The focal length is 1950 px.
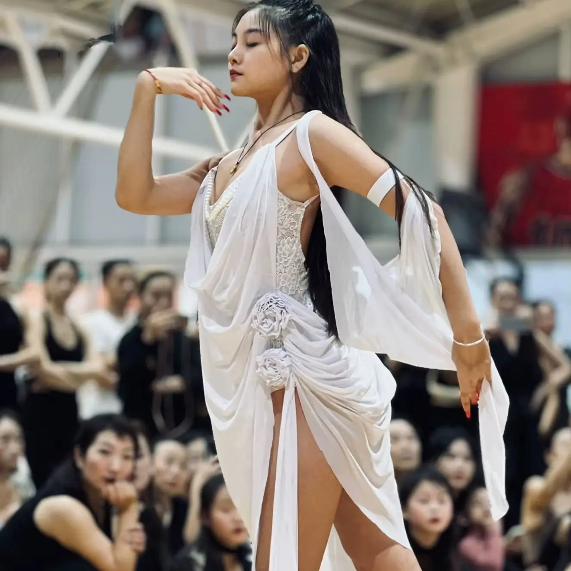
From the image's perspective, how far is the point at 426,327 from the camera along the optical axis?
11.7ft

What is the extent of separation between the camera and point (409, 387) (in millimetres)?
8546

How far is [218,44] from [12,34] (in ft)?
13.0

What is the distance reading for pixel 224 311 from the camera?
3.67 meters

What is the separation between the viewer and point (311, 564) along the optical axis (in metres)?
3.52

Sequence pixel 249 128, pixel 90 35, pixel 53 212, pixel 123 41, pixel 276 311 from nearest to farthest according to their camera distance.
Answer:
pixel 276 311 → pixel 249 128 → pixel 90 35 → pixel 53 212 → pixel 123 41

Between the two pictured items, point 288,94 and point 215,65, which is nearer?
point 288,94

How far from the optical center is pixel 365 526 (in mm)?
3681

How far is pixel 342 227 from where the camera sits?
3.57m

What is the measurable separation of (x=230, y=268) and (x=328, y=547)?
2.22 ft

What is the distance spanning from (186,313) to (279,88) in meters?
7.27

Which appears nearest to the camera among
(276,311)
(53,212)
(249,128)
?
(276,311)

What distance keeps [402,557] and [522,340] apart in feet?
17.5

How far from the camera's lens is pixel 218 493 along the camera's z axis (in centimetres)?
609

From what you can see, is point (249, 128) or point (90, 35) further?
point (90, 35)

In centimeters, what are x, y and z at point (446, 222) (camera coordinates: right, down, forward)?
(30, -12, 362)

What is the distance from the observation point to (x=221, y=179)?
3.82m

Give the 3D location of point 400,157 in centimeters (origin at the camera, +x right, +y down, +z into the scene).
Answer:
(93, -103, 1579)

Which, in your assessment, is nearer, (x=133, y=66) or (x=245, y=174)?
(x=245, y=174)

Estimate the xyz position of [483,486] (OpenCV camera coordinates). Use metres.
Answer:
(0.75, 0.76, 7.40)

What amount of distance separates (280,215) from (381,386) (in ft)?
1.32

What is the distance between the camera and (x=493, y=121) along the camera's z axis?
15.2 meters

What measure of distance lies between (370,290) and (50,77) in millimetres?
8041
